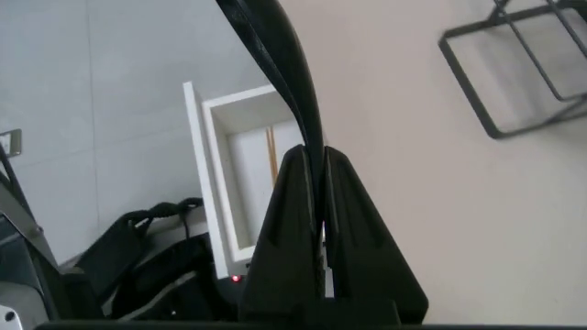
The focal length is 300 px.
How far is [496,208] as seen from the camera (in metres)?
0.24

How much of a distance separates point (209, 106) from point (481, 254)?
20.72 inches

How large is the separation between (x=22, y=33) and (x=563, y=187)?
76.60 inches

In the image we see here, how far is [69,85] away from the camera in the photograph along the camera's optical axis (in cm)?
123.4

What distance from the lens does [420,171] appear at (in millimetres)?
246

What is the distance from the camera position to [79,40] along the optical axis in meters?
1.30

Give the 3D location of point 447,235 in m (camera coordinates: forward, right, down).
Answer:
(0.230, 0.120, 0.055)

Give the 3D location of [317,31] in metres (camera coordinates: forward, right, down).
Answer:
(0.293, 0.025, -0.132)

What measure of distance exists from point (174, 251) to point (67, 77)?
99.2 centimetres

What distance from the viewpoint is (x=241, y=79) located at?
1131mm

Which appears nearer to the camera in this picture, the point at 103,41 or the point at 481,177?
the point at 481,177

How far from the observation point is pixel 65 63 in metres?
1.27

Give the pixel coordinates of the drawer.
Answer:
(233, 165)

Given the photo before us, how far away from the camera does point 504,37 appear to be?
295 mm

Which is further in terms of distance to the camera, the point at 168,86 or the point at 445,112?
the point at 168,86

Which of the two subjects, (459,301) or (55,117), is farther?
(55,117)

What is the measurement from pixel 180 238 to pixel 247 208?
11.04 inches

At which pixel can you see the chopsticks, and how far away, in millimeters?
(271, 150), 661 millimeters

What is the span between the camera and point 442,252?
0.740 ft
